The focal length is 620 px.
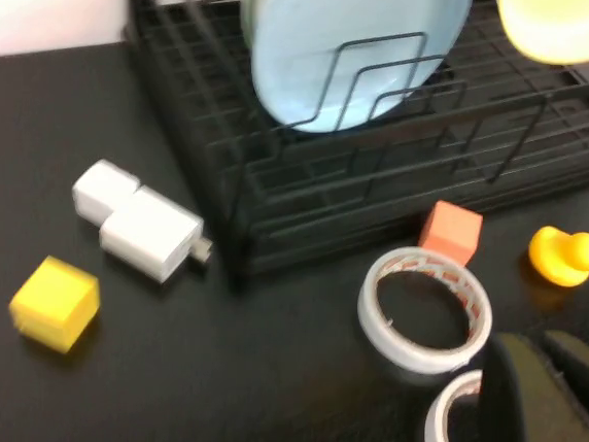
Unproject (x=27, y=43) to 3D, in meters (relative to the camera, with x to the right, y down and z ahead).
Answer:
(-0.250, -0.166, 0.585)

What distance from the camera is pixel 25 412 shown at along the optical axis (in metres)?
0.373

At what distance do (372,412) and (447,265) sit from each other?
0.432 ft

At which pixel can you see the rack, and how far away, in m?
(222, 172), 0.499 m

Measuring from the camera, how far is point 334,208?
503 mm

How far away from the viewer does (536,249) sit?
51.1 centimetres

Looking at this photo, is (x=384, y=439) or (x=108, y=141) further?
(x=108, y=141)

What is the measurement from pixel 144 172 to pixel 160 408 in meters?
0.201

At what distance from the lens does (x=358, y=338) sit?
446 mm

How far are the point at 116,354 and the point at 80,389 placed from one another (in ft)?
0.100

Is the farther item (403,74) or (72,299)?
(403,74)

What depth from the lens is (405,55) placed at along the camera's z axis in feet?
1.752

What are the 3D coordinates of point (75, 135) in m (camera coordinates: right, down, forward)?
(-0.182, -0.071, 0.520)

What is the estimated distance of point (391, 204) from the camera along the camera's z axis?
1.680 ft

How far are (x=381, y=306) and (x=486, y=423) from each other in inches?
14.03

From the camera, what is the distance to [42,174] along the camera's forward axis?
0.488 meters

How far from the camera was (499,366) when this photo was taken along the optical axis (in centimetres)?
10.3

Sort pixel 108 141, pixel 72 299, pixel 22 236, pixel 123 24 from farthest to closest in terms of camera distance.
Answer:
pixel 123 24
pixel 108 141
pixel 22 236
pixel 72 299
